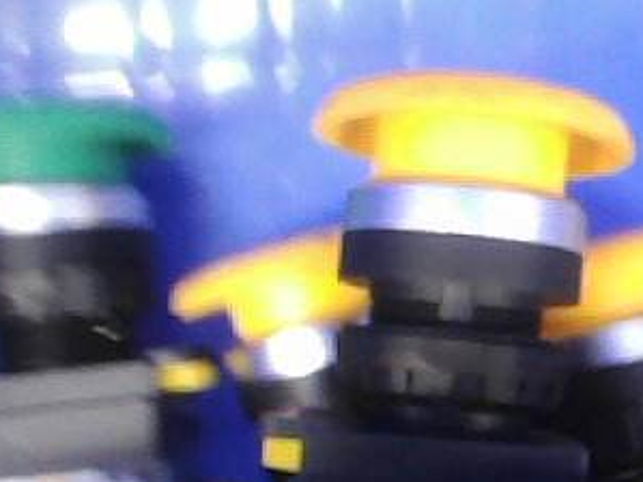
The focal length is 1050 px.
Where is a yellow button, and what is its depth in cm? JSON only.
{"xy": [429, 125], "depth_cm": 12.7}
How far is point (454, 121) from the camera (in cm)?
12.6
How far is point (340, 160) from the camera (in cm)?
18.3
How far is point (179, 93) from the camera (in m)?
0.184
